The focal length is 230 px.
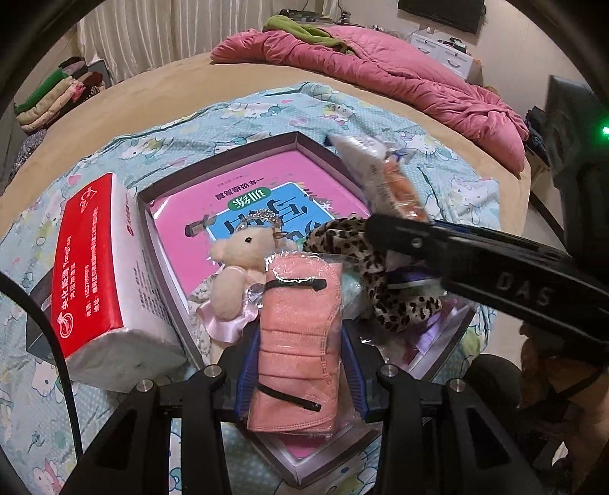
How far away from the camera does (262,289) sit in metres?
0.117

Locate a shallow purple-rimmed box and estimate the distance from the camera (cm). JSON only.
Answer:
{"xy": [254, 150], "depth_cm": 26.6}

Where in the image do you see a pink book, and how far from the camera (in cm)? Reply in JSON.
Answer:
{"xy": [243, 197], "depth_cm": 24.0}

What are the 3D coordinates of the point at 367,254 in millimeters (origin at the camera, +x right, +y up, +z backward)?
(38, 7, -133)

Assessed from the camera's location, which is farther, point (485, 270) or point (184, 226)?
point (184, 226)

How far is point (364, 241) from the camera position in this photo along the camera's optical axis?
5.30 inches

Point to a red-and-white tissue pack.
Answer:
(94, 262)

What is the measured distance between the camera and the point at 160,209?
21.6 centimetres

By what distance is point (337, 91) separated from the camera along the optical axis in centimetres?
41.7

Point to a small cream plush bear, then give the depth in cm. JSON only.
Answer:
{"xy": [239, 274], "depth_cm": 11.7}

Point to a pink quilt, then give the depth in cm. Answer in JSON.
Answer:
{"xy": [380, 72], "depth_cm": 48.3}

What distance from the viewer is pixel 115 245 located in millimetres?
119

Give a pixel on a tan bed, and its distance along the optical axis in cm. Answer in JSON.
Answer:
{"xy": [159, 91], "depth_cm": 49.2}

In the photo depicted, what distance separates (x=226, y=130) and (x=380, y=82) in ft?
1.576

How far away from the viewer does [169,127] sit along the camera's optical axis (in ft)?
1.126

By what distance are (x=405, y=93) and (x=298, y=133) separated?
1.522ft

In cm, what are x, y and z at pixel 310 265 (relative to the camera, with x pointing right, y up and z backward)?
(0.4, 0.0, -11.6)

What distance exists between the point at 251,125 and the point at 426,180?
0.299 metres

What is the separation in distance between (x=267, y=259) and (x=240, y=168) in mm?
198

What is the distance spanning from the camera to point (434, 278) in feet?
0.405

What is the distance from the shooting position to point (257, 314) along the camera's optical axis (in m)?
0.110

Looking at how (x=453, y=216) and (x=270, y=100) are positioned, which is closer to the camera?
(x=453, y=216)
